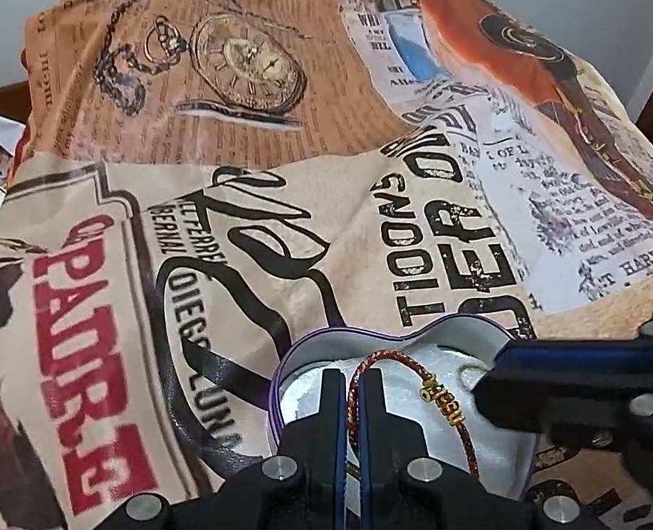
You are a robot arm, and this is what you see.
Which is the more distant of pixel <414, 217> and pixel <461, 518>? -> pixel <414, 217>
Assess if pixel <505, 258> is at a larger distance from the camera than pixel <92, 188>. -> no
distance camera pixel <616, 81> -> ~1.635 m
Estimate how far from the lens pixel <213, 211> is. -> ~0.249 m
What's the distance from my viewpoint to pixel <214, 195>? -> ~0.265 m
